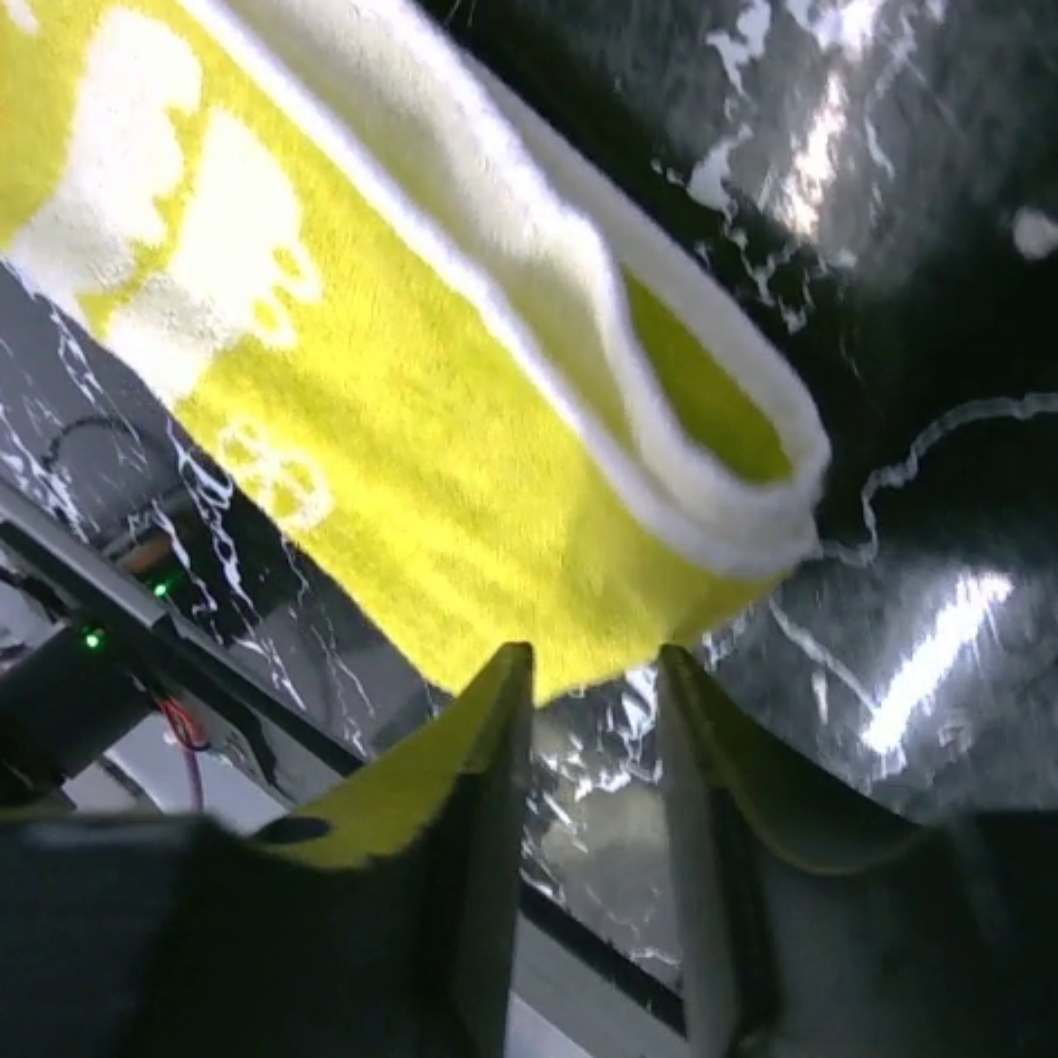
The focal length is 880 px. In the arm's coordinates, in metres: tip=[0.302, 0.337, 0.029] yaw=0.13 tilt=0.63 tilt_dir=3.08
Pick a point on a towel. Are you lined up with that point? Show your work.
Towel: pixel (432, 345)
Spot straight below the gripper: (620, 631)
Gap right in the image ≈ -0.030 m
Gap up in the image ≈ 0.049 m
Image right, in the arm's axes = (cos(yaw), sin(yaw)) = (cos(0.13), sin(0.13)) = (0.992, 0.130)
Image up, in the arm's axes = (-sin(yaw), cos(yaw)) = (-0.130, 0.992)
Move = gap right × image right + gap up × image up = -0.030 × (0.992, 0.130) + 0.049 × (-0.130, 0.992) = (-0.036, 0.045) m
Goal = tip + move = (0.302, 0.337) + (-0.036, 0.045) = (0.266, 0.382) m
Distance to move = √((-0.036)² + 0.045²) = 0.058 m
Lined up (within 0.02 m)? 0.058 ≥ 0.02, so no
